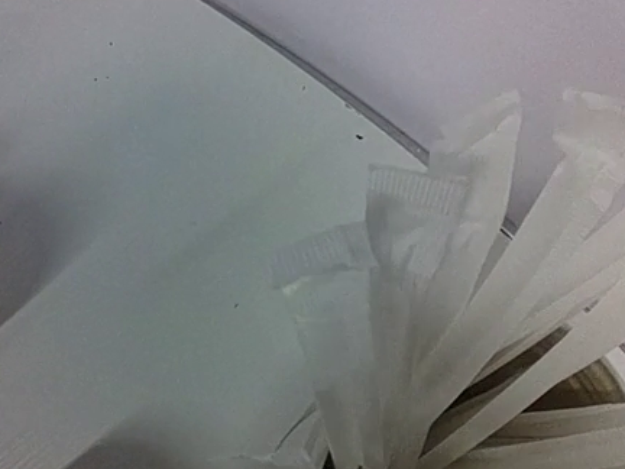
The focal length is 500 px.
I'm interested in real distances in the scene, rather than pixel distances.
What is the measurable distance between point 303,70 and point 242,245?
161mm

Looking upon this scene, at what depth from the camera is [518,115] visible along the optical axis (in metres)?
0.297

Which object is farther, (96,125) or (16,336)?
(96,125)

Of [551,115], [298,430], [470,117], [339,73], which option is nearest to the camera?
[298,430]

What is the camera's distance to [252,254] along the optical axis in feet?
0.976

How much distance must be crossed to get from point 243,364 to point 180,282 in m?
0.061

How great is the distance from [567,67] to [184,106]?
25.7 cm

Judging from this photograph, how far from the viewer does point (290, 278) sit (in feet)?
0.962

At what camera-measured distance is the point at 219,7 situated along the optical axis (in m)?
0.423

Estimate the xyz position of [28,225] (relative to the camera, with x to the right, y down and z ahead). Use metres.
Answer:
(-0.181, -0.007, 0.283)

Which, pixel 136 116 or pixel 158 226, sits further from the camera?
pixel 136 116

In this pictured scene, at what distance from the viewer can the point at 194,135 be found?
33.3 centimetres

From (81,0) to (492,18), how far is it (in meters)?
0.354

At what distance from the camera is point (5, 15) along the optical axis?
0.375 m

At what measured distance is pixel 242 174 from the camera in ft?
1.059

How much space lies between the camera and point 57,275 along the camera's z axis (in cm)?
27.0

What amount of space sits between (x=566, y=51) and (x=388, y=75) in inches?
5.50

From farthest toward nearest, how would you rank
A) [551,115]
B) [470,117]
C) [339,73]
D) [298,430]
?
[339,73], [470,117], [551,115], [298,430]

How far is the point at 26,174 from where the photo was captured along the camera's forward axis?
0.299 metres

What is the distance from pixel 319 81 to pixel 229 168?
0.415 feet

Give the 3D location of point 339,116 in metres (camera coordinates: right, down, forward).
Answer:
(0.020, -0.086, 0.356)

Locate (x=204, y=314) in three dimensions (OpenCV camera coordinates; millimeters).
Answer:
(-61, 46, 275)

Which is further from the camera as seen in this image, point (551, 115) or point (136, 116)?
point (136, 116)
